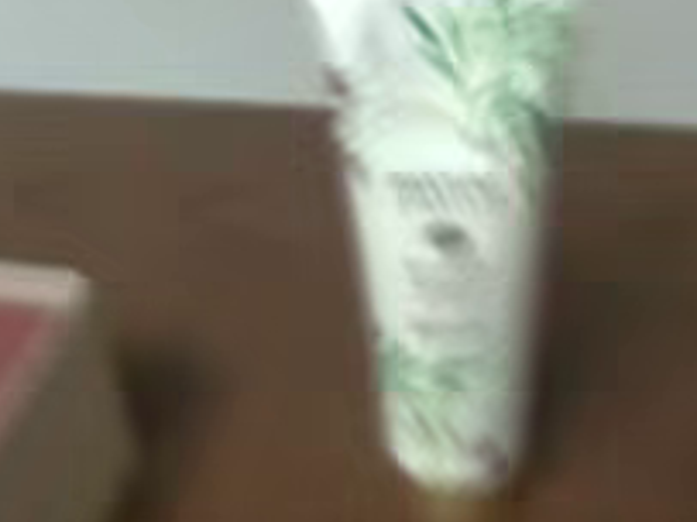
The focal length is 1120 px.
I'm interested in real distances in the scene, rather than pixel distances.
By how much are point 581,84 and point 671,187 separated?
0.277 ft

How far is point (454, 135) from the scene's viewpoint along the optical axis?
0.307 m

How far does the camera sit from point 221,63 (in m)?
0.651

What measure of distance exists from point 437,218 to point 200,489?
0.162 meters

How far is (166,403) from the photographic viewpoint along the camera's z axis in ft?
1.509

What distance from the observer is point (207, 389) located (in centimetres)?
46.5

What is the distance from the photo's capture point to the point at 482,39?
0.295 m

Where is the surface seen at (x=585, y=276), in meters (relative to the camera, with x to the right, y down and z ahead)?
(0.107, 0.007, 0.498)

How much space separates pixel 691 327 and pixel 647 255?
0.052 metres

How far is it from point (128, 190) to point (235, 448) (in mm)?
204

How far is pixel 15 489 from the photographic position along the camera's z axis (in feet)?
1.143

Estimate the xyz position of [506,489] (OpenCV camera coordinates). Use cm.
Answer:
(5.8, 8.3, 40.7)

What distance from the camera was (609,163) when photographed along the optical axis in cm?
57.0

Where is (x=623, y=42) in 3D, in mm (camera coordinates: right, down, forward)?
(145, -114, 576)

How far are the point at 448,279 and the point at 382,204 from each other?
0.030 metres

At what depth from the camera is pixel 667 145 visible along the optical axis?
1.893 ft

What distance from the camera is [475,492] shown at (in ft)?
1.334
